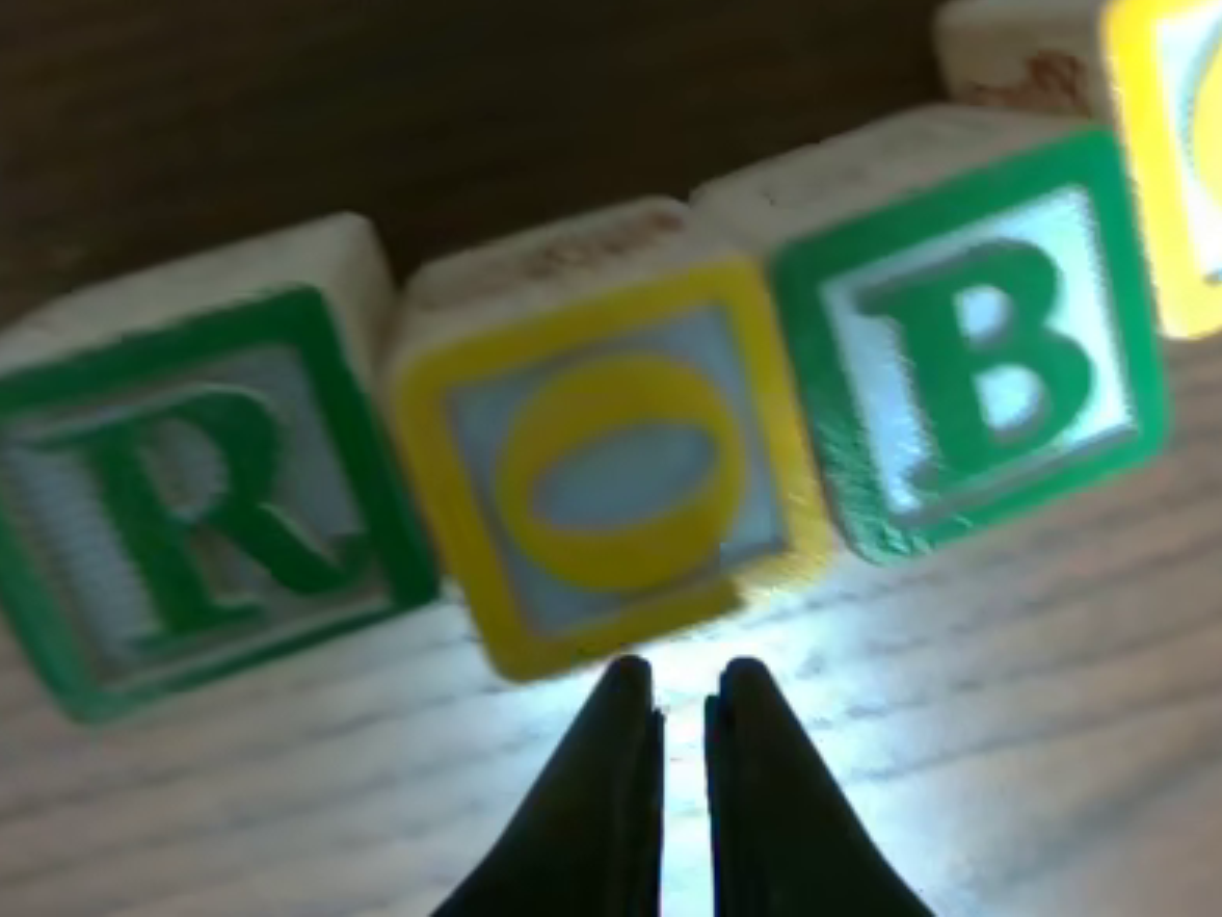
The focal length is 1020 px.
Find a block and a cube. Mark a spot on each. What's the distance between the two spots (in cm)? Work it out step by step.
Block: pixel (154, 447), depth: about 7.1 cm
Cube: pixel (596, 419), depth: about 7.6 cm
Difference across the image: about 3.1 cm
Depth difference = 7.6 - 7.1 = 0.5 cm
Total distance = sqrt(difference across the image^2 + depth difference^2) = sqrt(3.1^2 + 0.5^2) = 3.1 cm
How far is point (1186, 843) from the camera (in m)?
0.144
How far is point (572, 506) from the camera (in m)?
0.077
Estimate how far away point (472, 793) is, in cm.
11.9
